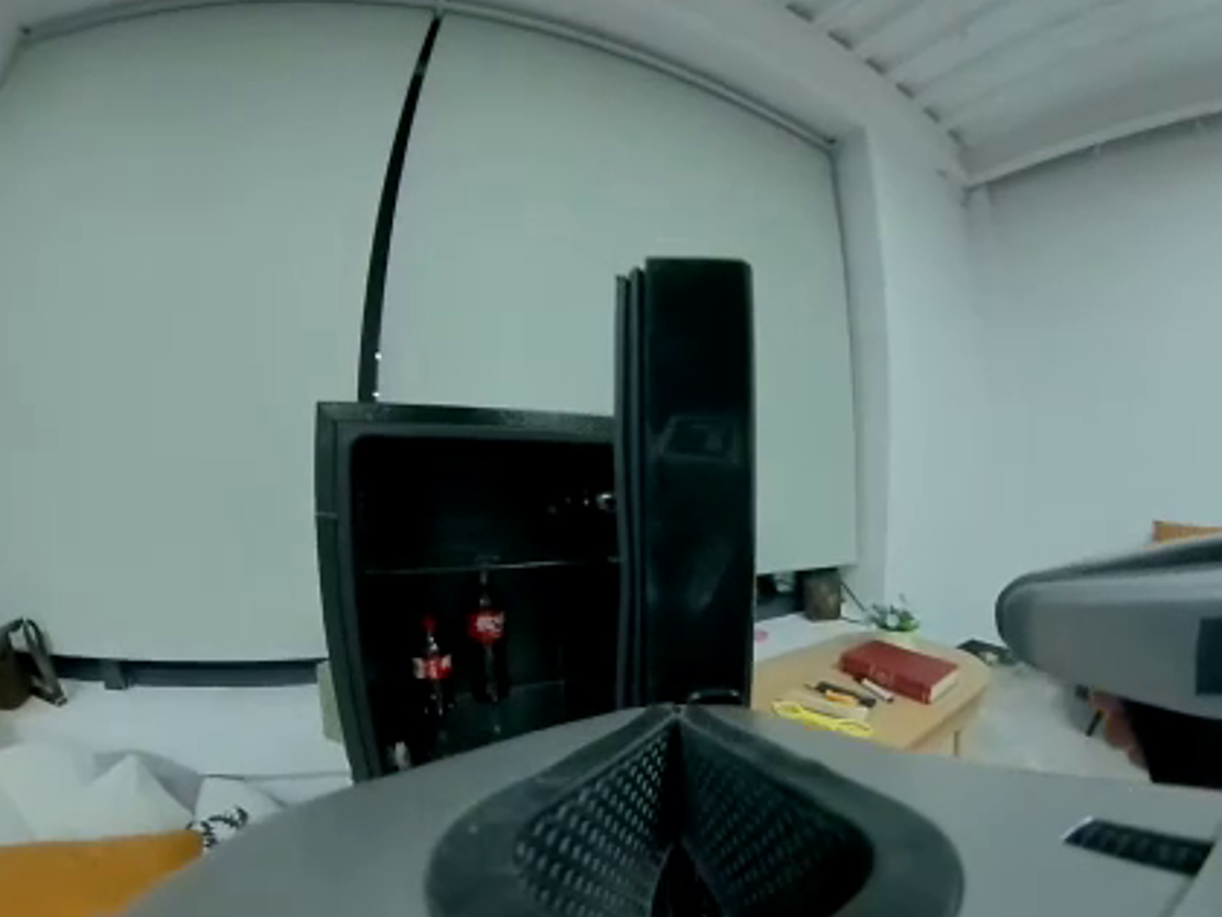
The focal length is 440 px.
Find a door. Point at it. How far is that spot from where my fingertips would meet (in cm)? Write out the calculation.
Where the fingertips would meet: pixel (696, 696), depth ≈ 11.0 cm
Door: pixel (688, 478), depth ≈ 13.3 cm
Forward = object depth − fingertip depth = 13.3 − 11.0 = 2.3 cm
Right of the fingertips ≈ -0.1 cm
Down from the fingertips ≈ -5.8 cm
Straight-line distance = √(forward² + right² + down²) = √(2.3² + (-0.1)² + (-5.8)²) = 6.2 cm
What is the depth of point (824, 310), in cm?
165.0
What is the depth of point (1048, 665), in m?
0.10
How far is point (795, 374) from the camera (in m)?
1.58
